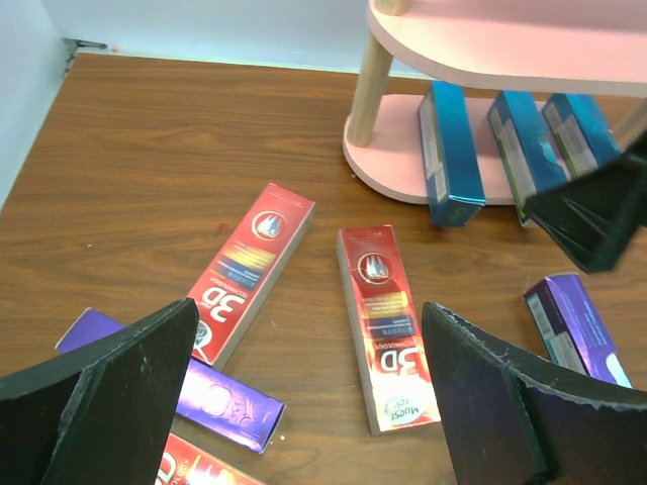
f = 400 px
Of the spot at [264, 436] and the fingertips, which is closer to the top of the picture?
The fingertips

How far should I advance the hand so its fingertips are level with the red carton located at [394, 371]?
2.5 inches

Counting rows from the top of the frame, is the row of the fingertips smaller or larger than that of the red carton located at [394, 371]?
Smaller

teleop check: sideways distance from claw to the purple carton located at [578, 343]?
Right 9.5 inches

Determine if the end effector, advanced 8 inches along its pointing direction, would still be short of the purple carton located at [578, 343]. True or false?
False

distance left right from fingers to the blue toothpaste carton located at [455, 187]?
Right 5.5 inches

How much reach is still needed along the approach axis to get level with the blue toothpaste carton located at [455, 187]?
9.2 inches

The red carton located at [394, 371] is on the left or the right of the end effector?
Right

